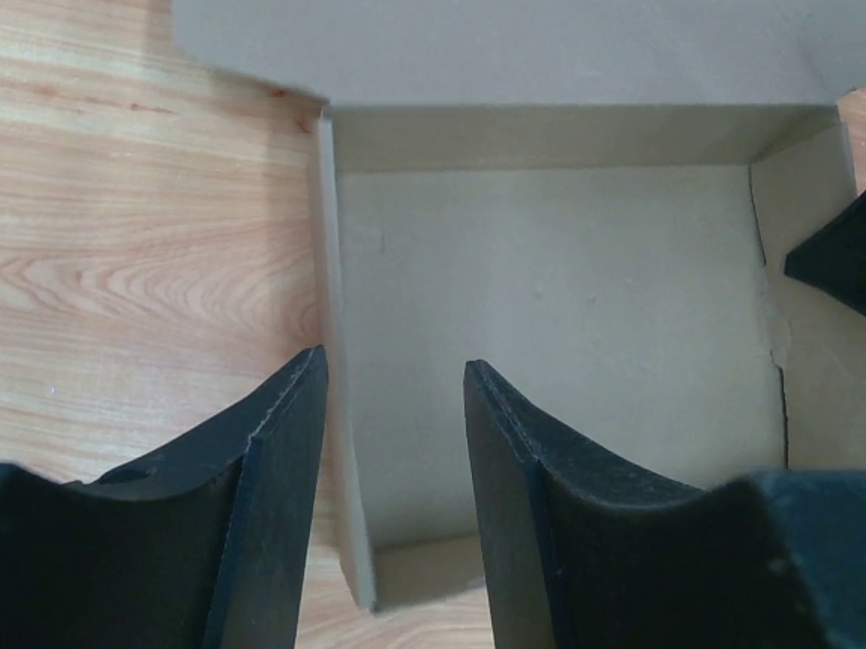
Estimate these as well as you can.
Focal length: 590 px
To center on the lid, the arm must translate left.
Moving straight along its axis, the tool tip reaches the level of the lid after 187 millimetres.
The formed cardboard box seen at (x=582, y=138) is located 196 millimetres from the end effector's fingertips.
